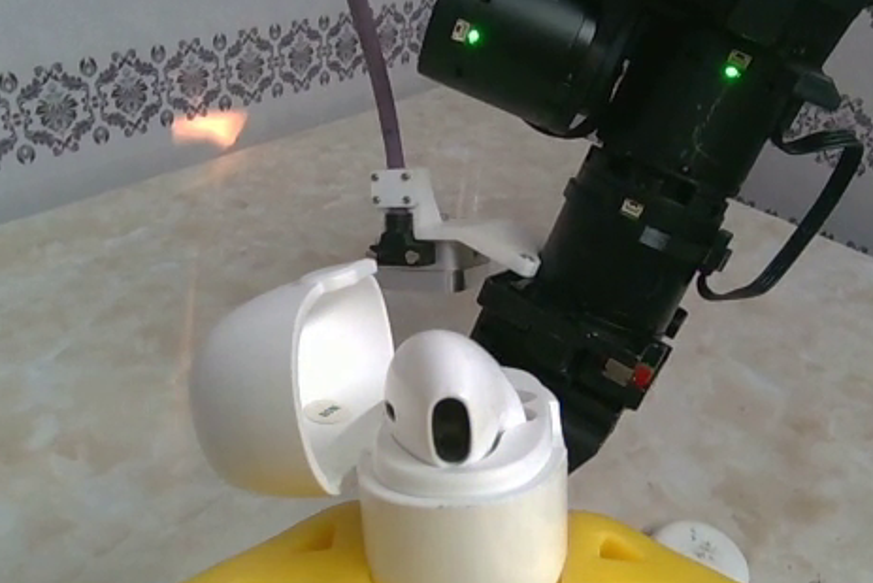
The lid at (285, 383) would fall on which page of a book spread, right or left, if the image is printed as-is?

left

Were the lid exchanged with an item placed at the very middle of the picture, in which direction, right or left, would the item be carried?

left

